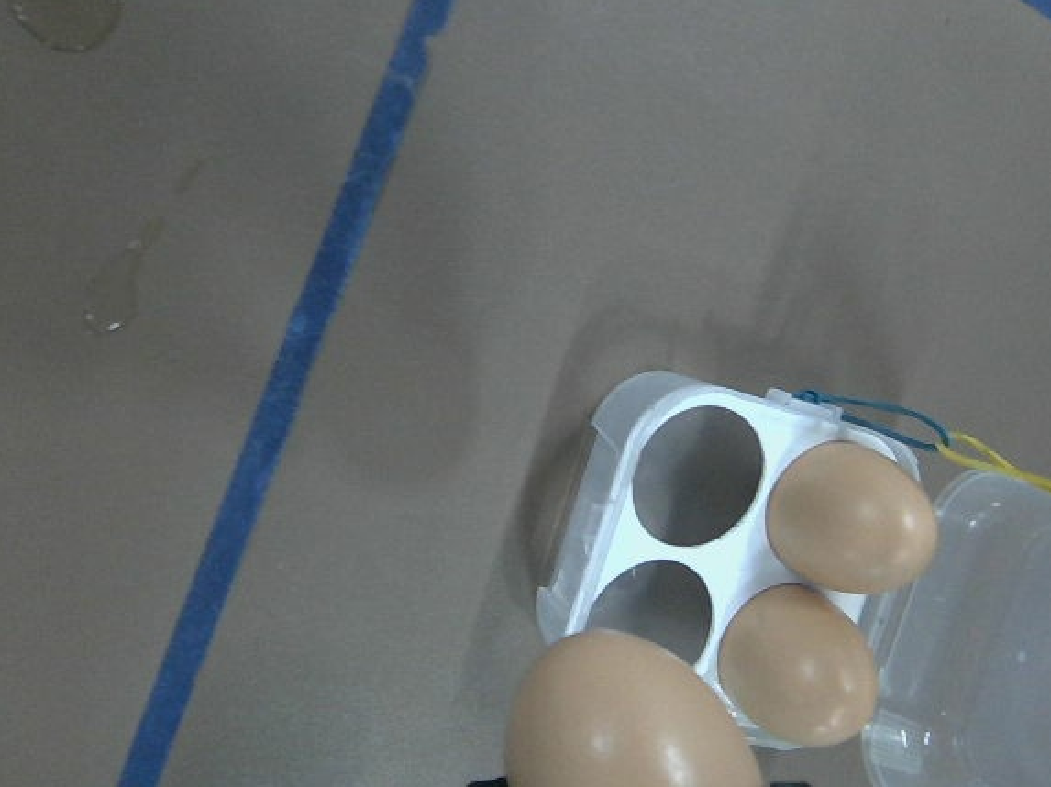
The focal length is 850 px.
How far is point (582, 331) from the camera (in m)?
0.26
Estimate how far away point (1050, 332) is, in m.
0.32
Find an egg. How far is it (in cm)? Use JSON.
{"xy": [613, 721], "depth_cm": 14.9}
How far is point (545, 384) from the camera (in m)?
0.26
